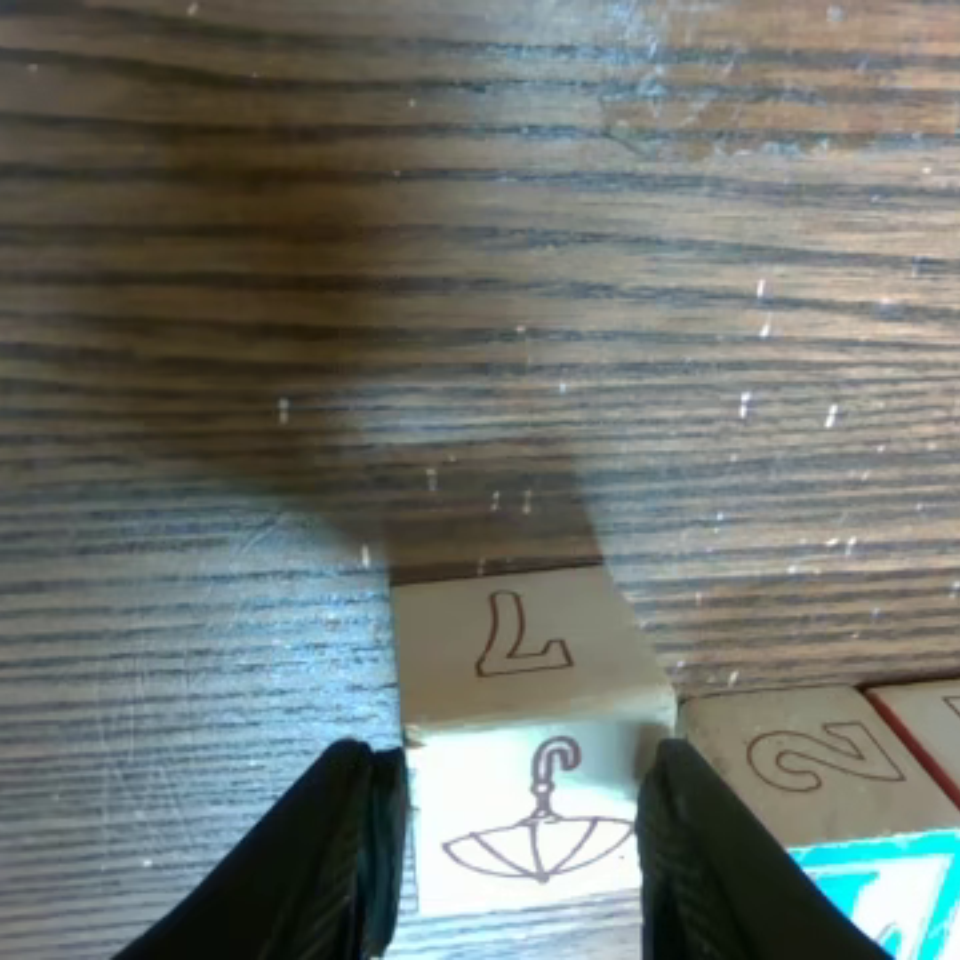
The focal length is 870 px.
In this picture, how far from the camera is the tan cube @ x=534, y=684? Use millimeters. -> about 95 millimeters
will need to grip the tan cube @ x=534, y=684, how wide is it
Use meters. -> about 0.028 meters
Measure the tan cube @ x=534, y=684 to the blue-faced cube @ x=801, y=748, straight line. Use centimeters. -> about 5.2 centimeters
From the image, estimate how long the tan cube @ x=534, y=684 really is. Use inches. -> about 1.6 inches
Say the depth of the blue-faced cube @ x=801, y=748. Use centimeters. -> about 12.4 centimeters
